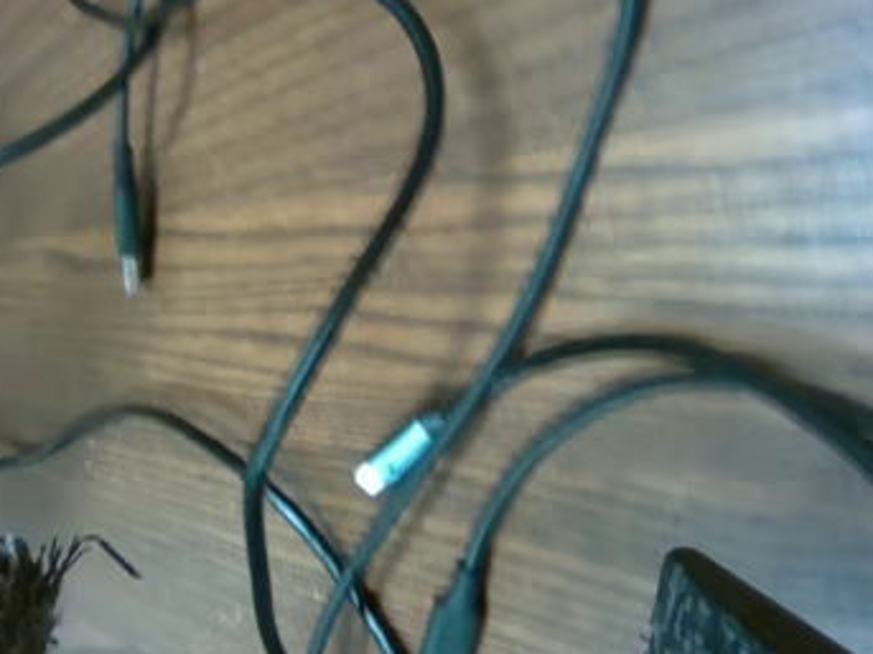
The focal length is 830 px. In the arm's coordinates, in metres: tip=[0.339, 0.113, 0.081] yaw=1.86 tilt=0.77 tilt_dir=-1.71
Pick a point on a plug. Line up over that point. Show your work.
Plug: at (456, 617)
Going straight down, the gripper lands at: (673, 415)
Gap right in the image ~ -0.047 m
Gap up in the image ~ -0.059 m
Image right, in the arm's axes = (cos(yaw), sin(yaw)) = (cos(1.86), sin(1.86)) = (-0.285, 0.958)
Image up, in the arm's axes = (-sin(yaw), cos(yaw)) = (-0.958, -0.285)
Move = gap right * image right + gap up * image up = -0.047 * (-0.285, 0.958) + (-0.059) * (-0.958, -0.285) = (0.070, -0.028) m
Goal = tip + move = (0.339, 0.113) + (0.070, -0.028) = (0.409, 0.085) m
Length of the move = sqrt(0.070**2 + (-0.028)**2) = 0.075 m
Already lined up (within 0.02 m)? 0.075 >= 0.02, so no
